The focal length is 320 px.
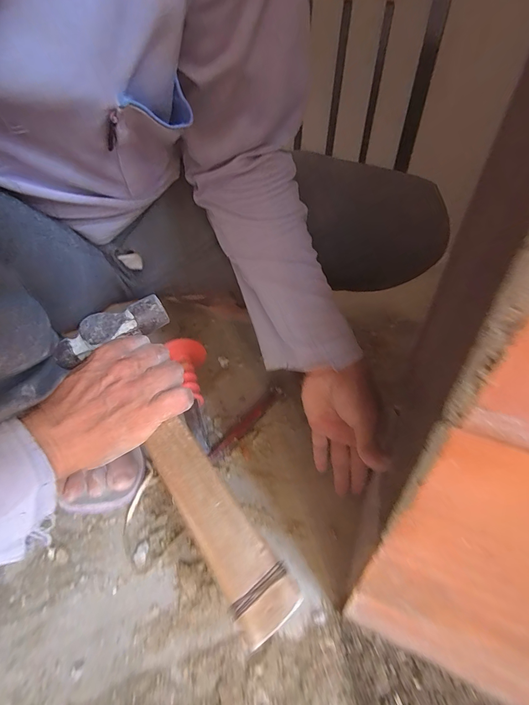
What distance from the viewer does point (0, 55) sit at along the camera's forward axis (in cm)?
14.1

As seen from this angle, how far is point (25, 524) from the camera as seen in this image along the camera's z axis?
9.50 inches

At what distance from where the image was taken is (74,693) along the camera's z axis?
0.239m

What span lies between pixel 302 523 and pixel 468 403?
279 millimetres

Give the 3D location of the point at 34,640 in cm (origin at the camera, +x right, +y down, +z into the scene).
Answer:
(-18.6, 23.4, 26.2)

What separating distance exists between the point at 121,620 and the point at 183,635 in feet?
0.183

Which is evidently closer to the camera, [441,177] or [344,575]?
[344,575]

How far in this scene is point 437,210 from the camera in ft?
1.162

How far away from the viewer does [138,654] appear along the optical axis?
0.844 ft

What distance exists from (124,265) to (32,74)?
209 mm

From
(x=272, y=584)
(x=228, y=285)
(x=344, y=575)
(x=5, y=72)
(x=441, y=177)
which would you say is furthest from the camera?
(x=228, y=285)

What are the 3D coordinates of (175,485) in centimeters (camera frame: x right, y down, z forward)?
(-6.5, 9.7, 23.6)

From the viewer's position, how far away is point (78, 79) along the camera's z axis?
6.26 inches

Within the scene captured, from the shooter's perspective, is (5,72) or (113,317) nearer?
(5,72)

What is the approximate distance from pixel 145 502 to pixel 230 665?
0.545 feet

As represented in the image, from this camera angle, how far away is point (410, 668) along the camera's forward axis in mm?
251

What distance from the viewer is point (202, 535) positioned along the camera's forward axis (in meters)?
0.218

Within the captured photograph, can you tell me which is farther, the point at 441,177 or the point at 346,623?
the point at 441,177

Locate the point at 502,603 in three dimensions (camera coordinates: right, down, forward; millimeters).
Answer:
(128, 135, 174)

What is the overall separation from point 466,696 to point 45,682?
313 mm

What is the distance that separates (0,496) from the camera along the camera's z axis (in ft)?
0.678

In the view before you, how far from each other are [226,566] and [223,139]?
1.043ft

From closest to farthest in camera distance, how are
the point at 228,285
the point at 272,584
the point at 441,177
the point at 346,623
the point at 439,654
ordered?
the point at 272,584, the point at 439,654, the point at 346,623, the point at 441,177, the point at 228,285
